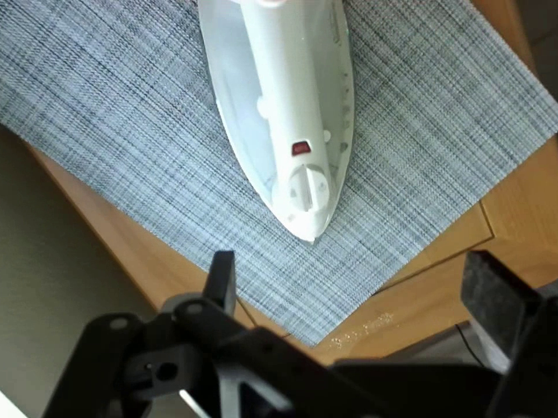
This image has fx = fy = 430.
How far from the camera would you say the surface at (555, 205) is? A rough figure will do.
16in
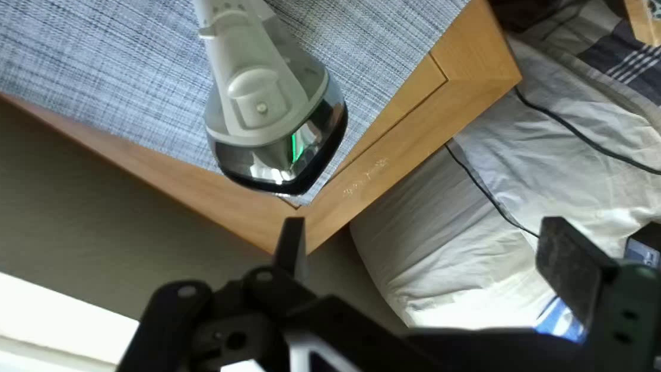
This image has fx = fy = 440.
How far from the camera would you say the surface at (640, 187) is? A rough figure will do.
28in
